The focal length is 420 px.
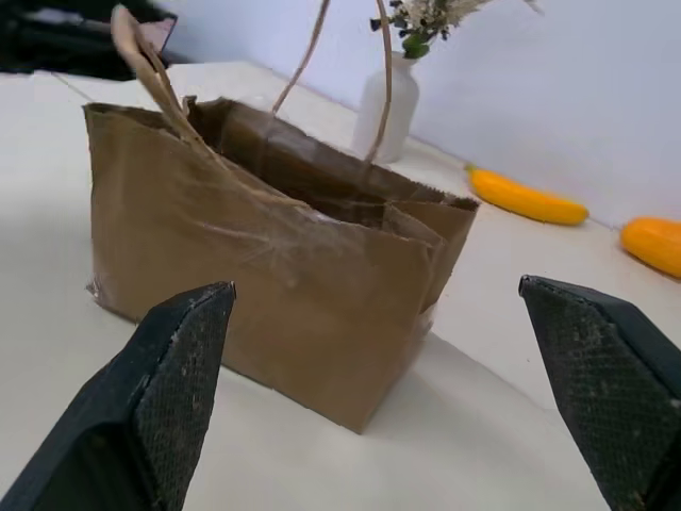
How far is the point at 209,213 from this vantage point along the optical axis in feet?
0.672

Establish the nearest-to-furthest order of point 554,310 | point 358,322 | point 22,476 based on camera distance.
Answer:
point 22,476 < point 554,310 < point 358,322

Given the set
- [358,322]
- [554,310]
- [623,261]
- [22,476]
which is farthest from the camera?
[623,261]

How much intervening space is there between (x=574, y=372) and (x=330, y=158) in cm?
19.1

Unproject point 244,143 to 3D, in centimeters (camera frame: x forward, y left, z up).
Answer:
(26.5, 5.8, 7.1)

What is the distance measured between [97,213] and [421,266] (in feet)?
0.587

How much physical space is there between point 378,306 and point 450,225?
0.054 m

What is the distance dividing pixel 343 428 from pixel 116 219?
0.171 m

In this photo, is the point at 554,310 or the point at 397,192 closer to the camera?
the point at 554,310

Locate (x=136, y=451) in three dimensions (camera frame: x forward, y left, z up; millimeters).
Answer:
(58, 28, -27)

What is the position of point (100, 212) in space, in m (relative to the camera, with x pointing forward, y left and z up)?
(0.229, 0.130, 0.024)

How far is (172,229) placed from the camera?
0.708ft

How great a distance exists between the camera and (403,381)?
0.885ft

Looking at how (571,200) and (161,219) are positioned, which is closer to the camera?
(161,219)

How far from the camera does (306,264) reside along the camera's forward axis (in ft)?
0.652

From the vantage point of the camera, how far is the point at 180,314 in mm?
75

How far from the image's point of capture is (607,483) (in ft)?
0.232

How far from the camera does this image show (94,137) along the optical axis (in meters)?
0.209

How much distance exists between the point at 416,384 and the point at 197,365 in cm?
21.5

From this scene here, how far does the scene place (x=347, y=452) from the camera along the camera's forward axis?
0.751 ft

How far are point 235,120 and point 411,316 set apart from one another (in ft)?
0.547

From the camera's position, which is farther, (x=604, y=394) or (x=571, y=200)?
(x=571, y=200)

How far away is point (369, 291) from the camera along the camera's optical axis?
0.193m
